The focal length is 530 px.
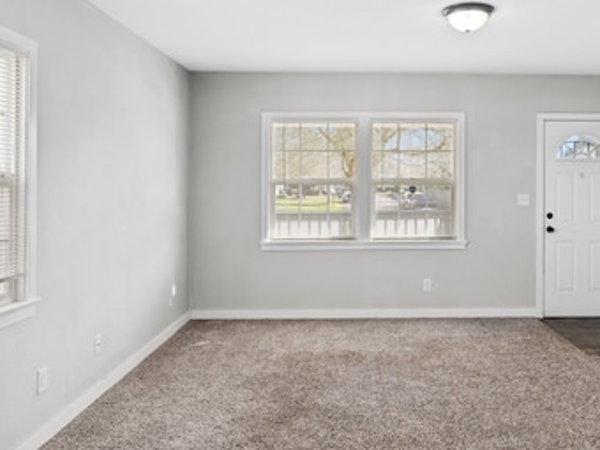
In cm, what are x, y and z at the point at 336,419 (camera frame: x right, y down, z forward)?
(23, 111, 311)

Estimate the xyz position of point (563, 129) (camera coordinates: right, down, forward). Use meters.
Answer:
(2.69, -0.97, 5.01)

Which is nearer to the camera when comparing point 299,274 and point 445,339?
point 445,339

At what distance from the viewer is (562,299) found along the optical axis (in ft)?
16.9

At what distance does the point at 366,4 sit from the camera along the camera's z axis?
315 cm

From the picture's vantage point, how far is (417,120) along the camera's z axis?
5.18 meters

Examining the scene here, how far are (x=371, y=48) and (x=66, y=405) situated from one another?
10.6 ft

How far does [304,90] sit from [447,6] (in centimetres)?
228

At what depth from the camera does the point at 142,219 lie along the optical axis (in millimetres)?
4237

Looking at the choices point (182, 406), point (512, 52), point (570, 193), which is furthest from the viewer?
point (570, 193)

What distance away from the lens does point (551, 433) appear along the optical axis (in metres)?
2.78

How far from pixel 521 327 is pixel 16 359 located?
13.1ft

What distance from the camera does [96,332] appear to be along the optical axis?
3.56 meters

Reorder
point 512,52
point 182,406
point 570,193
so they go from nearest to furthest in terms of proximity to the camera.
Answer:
point 182,406 < point 512,52 < point 570,193

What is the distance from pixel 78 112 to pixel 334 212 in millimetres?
2740

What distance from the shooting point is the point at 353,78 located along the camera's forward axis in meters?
5.16

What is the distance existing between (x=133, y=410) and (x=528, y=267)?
12.5 ft

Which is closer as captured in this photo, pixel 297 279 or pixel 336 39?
pixel 336 39

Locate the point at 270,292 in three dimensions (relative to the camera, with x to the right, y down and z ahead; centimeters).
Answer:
(-26, 66, 541)

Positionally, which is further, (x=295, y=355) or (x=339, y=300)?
(x=339, y=300)

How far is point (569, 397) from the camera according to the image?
322 centimetres

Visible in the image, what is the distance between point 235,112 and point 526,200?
306 cm

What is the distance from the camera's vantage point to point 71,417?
10.7 ft
